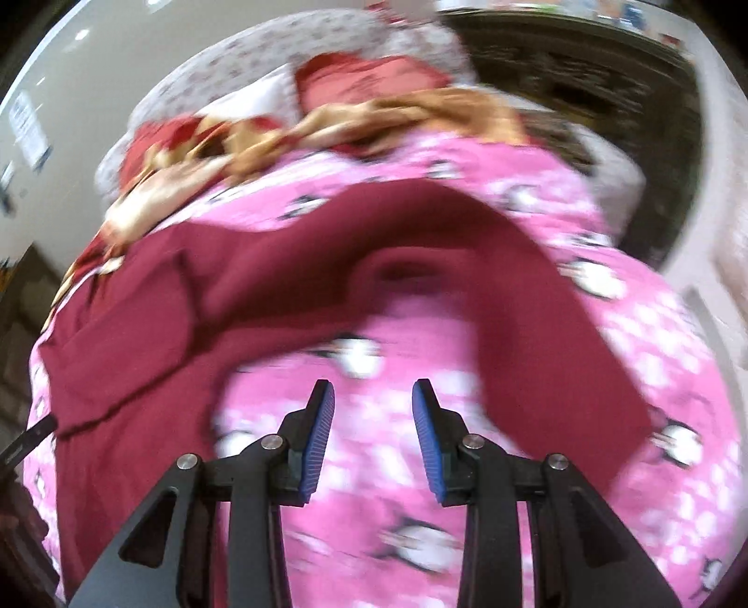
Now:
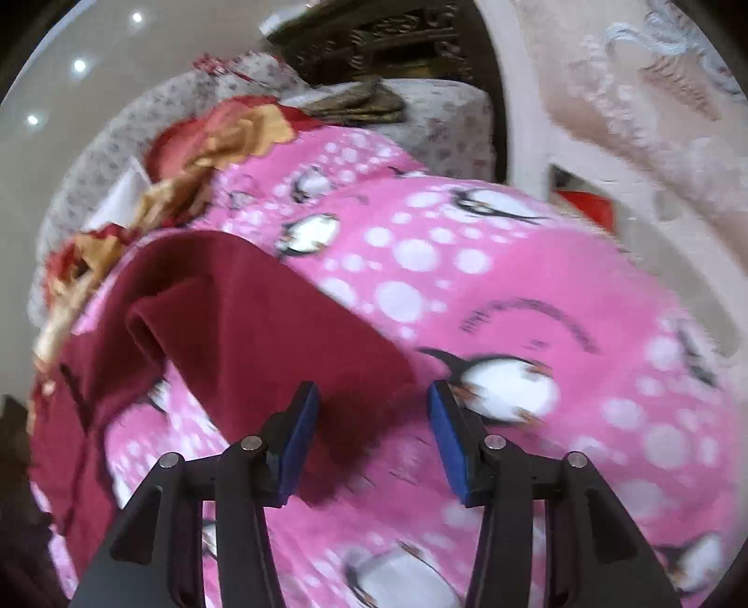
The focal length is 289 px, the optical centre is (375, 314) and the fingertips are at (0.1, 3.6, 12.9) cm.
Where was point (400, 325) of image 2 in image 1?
[648, 386]
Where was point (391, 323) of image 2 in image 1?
[645, 383]
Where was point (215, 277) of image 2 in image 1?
[497, 264]
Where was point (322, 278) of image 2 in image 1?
[605, 324]
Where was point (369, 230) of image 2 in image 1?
[641, 305]
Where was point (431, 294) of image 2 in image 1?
[670, 374]
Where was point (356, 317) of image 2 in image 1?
[620, 367]
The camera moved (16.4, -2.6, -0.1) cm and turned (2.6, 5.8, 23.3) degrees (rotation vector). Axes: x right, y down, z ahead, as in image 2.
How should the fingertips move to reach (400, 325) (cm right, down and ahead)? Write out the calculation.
Same point in image 1: (648, 386)
Lens distortion: too large to triangulate
Depth by eye ≈ 13.9 cm
Right of the camera = (x - centre x) * depth / focal length = (400 - 375) * 13.9 / 289 = 1.2 cm
Down from the camera = (y - centre y) * depth / focal length = (325 - 314) * 13.9 / 289 = 0.5 cm
Offset = (right, down, depth) - fingertips = (1.2, 0.5, 13.9) - (0.1, 3.6, 12.9) = (1.1, -3.1, 1.0) cm
Between the fingers? no
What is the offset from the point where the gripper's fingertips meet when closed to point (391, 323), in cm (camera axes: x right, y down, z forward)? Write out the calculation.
Same point in image 1: (645, 383)
Lens distortion: too large to triangulate
Depth by eye ≈ 14.1 cm
Right of the camera = (x - centre x) * depth / focal length = (391 - 375) * 14.1 / 289 = 0.8 cm
Down from the camera = (y - centre y) * depth / focal length = (323 - 314) * 14.1 / 289 = 0.4 cm
Offset = (right, down, depth) - fingertips = (0.8, 0.4, 14.1) - (0.1, 3.6, 12.9) = (0.7, -3.2, 1.2) cm
Between the fingers? no
